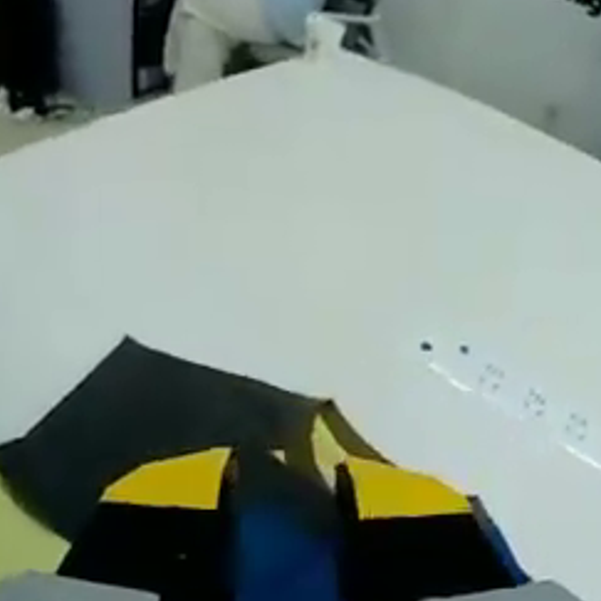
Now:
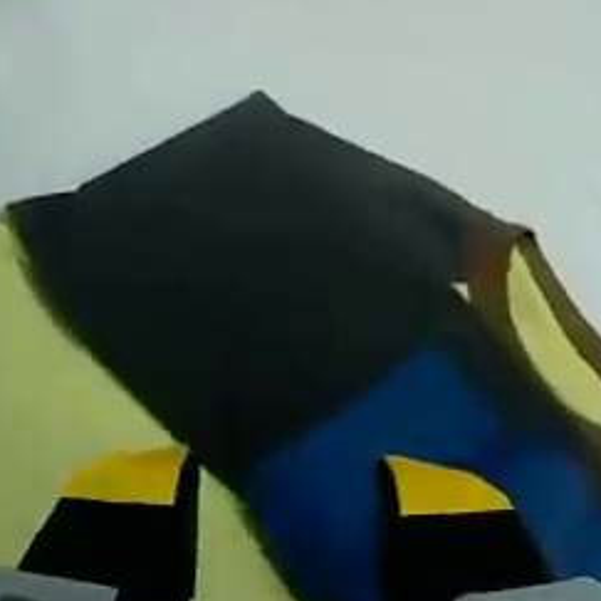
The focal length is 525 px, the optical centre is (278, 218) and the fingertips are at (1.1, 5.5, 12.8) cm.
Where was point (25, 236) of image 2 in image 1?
[2, 470]
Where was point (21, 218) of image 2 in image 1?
out of view
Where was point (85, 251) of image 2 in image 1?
[46, 473]
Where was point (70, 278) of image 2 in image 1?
[43, 494]
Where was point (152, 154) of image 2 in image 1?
[67, 400]
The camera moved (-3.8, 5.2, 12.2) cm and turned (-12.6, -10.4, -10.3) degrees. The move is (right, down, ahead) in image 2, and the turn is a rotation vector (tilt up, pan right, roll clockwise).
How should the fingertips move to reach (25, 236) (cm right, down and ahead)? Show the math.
In image 1: (2, 470)
Lens distortion: too large to triangulate
Depth ~ 18.2 cm
Right of the camera ~ -9.6 cm
Down from the camera ~ 0.7 cm
From the fingertips = (right, down, depth) - fingertips = (-9.6, 0.7, 18.2) - (1.1, 5.5, 12.8) = (-10.7, -4.8, 5.4) cm
Between the fingers? no
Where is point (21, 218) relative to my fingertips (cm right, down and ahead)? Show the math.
In image 1: out of view, so can't triangulate
Depth ~ 18.5 cm
Right of the camera ~ -9.9 cm
Down from the camera ~ 0.0 cm
From the fingertips = (right, down, depth) - fingertips = (-9.9, 0.0, 18.5) - (1.1, 5.5, 12.8) = (-11.0, -5.5, 5.7) cm
Between the fingers? no
